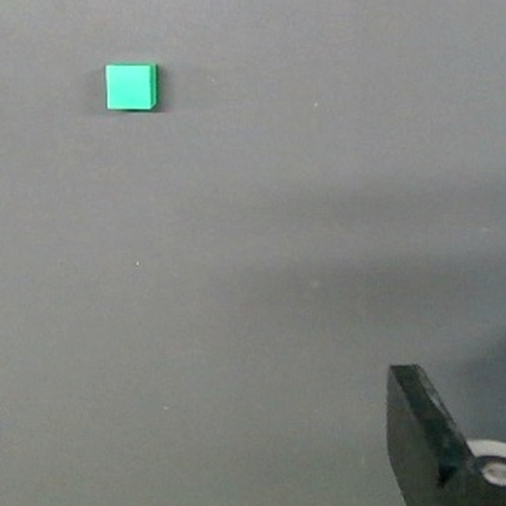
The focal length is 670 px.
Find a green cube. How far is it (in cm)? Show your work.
Location: (132, 82)
Edges: (106, 87), (156, 87)
Size in the image = 156 - 106 = 50 px
True size ≈ 4.2 cm
Depth = focal length * true size / size in the image = 670 * 4.2 / 50 = 56.3 cm
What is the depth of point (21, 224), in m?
0.60
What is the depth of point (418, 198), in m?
0.59
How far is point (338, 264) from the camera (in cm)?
60.2
